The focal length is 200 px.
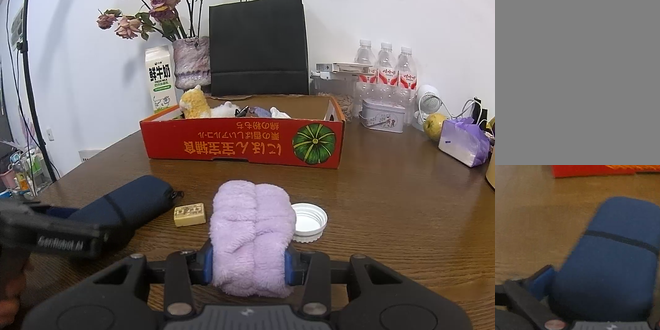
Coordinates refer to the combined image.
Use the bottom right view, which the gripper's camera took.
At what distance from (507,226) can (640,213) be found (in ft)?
0.51

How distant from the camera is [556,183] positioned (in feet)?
0.95

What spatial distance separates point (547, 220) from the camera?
8.87 inches

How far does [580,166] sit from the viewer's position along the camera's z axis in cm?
27.7

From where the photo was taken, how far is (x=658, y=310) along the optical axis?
134 millimetres

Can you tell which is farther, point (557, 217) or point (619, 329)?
point (557, 217)

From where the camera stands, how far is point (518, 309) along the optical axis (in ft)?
0.27

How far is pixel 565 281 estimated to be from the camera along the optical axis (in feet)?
0.44

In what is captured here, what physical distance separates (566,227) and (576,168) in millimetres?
117

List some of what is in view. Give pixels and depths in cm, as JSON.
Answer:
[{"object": "brown wood-grain table", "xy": [495, 208], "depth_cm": 25.9}, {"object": "long navy fabric zip pouch", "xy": [619, 249], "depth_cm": 14.6}]

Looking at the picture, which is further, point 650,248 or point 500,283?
point 500,283

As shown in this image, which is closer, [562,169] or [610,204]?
[610,204]

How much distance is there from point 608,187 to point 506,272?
178 mm

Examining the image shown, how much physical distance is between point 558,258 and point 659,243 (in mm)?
93

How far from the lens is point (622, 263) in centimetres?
13.7

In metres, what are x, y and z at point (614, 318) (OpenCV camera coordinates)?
(0.022, 0.045, 0.116)

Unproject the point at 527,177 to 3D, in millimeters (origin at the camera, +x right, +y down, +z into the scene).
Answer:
(-90, -118, 316)

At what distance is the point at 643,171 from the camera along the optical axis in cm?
27.7
